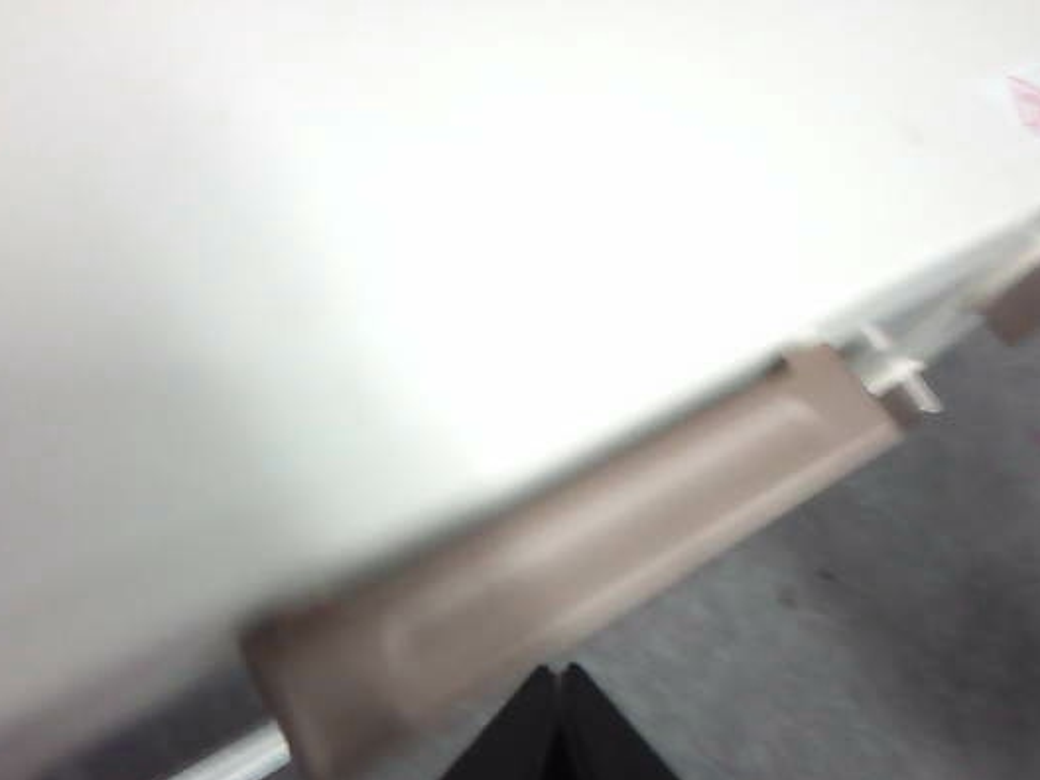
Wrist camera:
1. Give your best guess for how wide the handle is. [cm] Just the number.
2.7
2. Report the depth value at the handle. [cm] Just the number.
16.2
